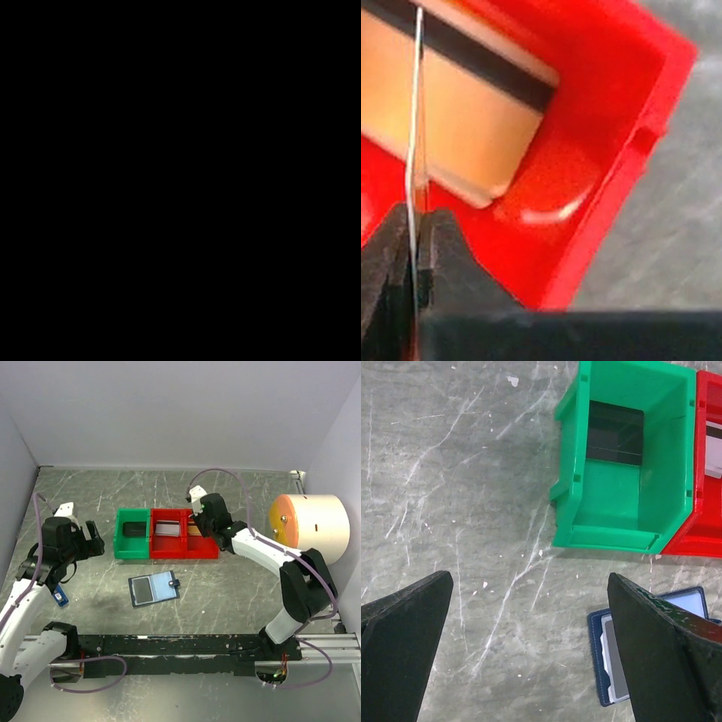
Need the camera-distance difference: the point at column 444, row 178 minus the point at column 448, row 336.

211 millimeters farther.

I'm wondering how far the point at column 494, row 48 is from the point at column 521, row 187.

Estimated: 53 millimeters.

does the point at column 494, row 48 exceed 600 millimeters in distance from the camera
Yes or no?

no

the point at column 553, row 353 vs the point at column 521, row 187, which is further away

That would be the point at column 521, row 187.

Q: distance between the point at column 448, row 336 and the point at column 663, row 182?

About 265 millimeters apart.

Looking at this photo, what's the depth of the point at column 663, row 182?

Maybe 295 millimeters.

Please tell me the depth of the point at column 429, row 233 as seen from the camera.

Depth: 129 millimeters.

